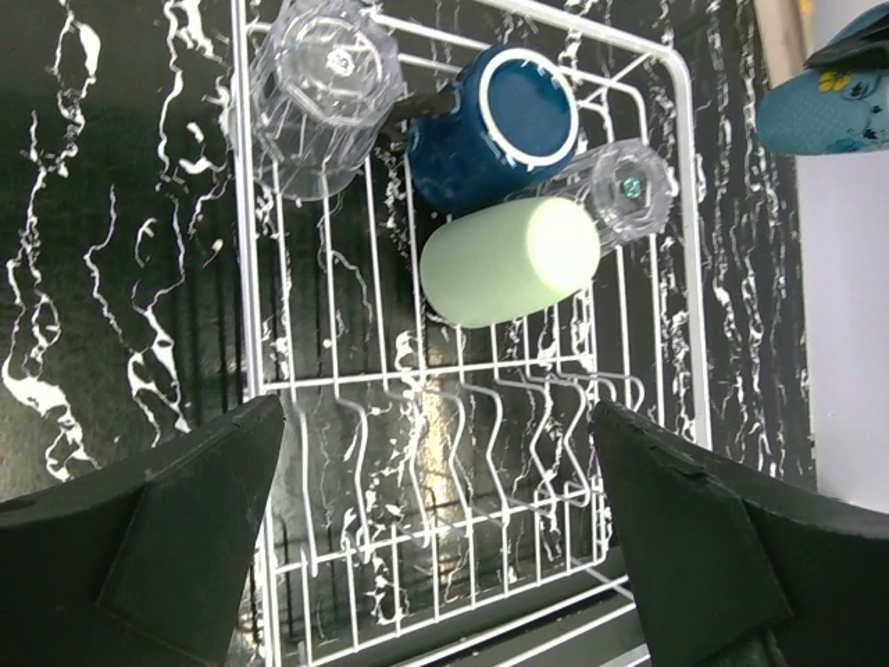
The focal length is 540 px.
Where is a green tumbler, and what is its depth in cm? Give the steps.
Location: (497, 264)
Opposite edges: (492, 207), (528, 313)
Size in the image = √((528 - 492)² + (313 - 207)²) = 112 px
True size ≈ 6.7 cm
Depth = focal length · true size / size in the image = 540 · 6.7 / 112 = 32.3 cm
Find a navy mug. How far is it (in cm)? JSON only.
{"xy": [507, 138], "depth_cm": 31.0}
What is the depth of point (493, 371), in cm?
42.6
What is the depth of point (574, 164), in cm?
35.6
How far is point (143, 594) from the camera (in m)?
0.079
